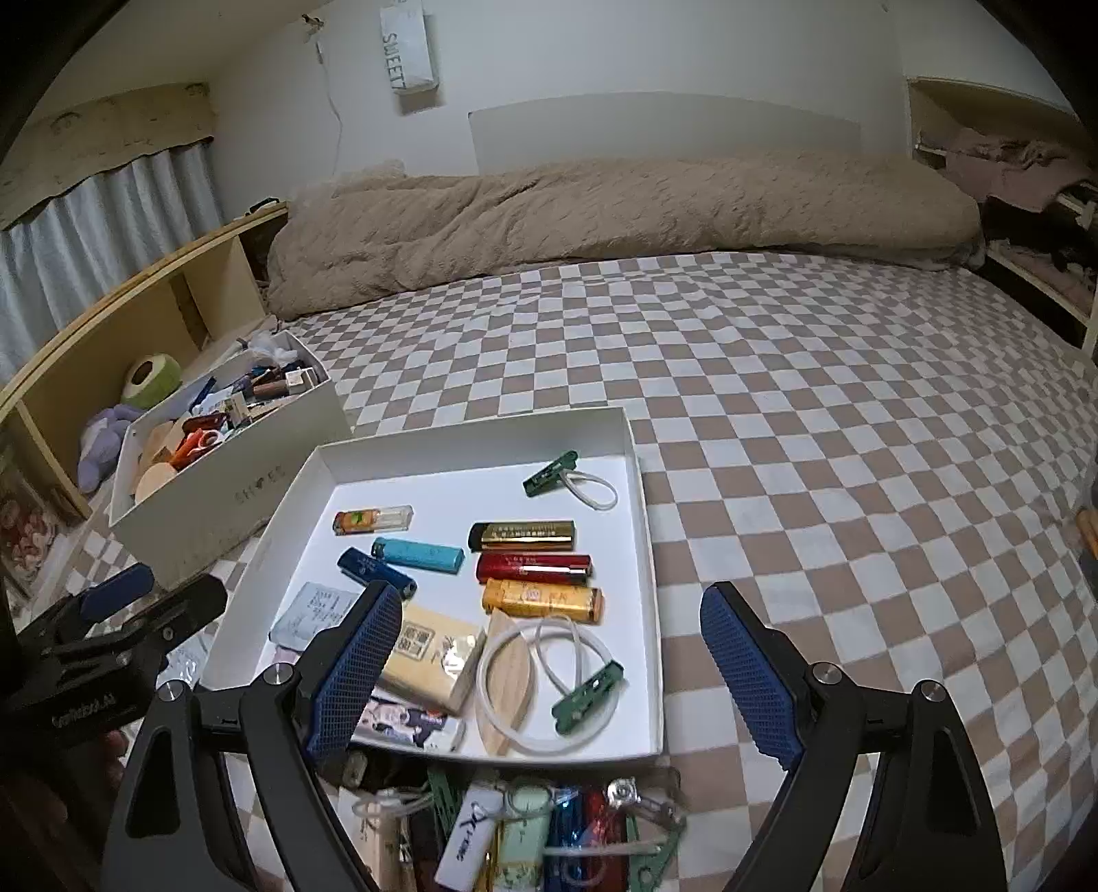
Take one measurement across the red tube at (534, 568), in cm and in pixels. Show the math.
Actual span ≈ 8.1 cm
Opposite edges: (477, 567), (591, 570)
Apparent span = √((591 - 477)² + (570 - 567)²) = 114 px
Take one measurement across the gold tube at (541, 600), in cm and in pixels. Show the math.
Actual span ≈ 8.0 cm
Opposite edges: (483, 595), (603, 606)
Apparent span = √((603 - 483)² + (606 - 595)²) = 121 px
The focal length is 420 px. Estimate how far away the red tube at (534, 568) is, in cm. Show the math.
Depth = focal length × actual span / apparent span = 420 × 8.1 / 114 = 29.8 cm
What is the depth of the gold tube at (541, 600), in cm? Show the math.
Depth = focal length × actual span / apparent span = 420 × 8.0 / 121 = 27.8 cm
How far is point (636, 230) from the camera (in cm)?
75.0
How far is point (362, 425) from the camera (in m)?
0.500
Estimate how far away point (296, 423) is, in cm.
37.5
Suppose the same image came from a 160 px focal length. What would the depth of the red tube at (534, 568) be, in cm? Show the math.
Depth = focal length × actual span / apparent span = 160 × 8.1 / 114 = 11.4 cm
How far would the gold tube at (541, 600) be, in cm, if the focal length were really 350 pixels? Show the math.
Depth = focal length × actual span / apparent span = 350 × 8.0 / 121 = 23.1 cm
